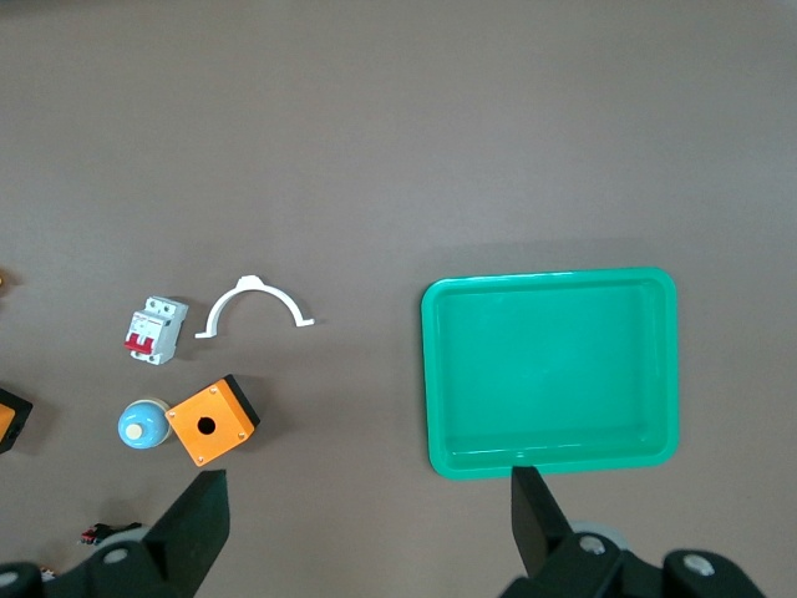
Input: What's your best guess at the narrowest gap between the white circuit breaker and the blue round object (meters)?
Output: About 0.057m.
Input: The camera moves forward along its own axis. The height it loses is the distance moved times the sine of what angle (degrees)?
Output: About 86 deg.
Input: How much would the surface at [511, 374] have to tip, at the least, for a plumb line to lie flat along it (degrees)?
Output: About 90 deg.
